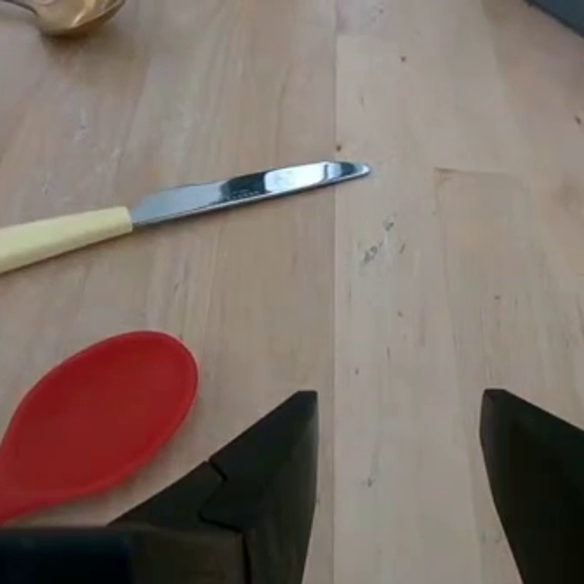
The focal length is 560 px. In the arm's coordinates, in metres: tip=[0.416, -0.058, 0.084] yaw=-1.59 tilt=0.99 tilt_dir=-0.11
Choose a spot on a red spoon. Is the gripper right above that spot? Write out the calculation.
Red spoon: at (103, 409)
Where the gripper would land: (346, 529)
Error right in the picture ~ -0.077 m
Error up in the picture ~ 0.030 m
Picture right, in the arm's axes = (cos(yaw), sin(yaw)) = (cos(-1.59), sin(-1.59)) = (-0.019, -1.000)
Picture up, in the arm's axes = (-sin(yaw), cos(yaw)) = (1.000, -0.019)
Move = error right * picture right + error up * picture up = -0.077 * (-0.019, -1.000) + 0.030 * (1.000, -0.019) = (0.031, 0.076) m
Goal = tip + move = (0.416, -0.058) + (0.031, 0.076) = (0.447, 0.018) m
Length of the move = sqrt(0.031**2 + 0.076**2) = 0.082 m
Lined up (within 0.02 m)? 0.082 >= 0.02, so no
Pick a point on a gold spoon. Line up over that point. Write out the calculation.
Gold spoon: at (59, 25)
Where the gripper would land: (346, 529)
Error right in the picture ~ -0.142 m
Error up in the picture ~ 0.221 m
Picture right, in the arm's axes = (cos(yaw), sin(yaw)) = (cos(-1.59), sin(-1.59)) = (-0.019, -1.000)
Picture up, in the arm's axes = (-sin(yaw), cos(yaw)) = (1.000, -0.019)
Move = error right * picture right + error up * picture up = -0.142 * (-0.019, -1.000) + 0.221 * (1.000, -0.019) = (0.224, 0.138) m
Goal = tip + move = (0.416, -0.058) + (0.224, 0.138) = (0.640, 0.080) m
Length of the move = sqrt(0.224**2 + 0.138**2) = 0.263 m
Lined up already (within 0.02 m)? 0.263 >= 0.02, so no
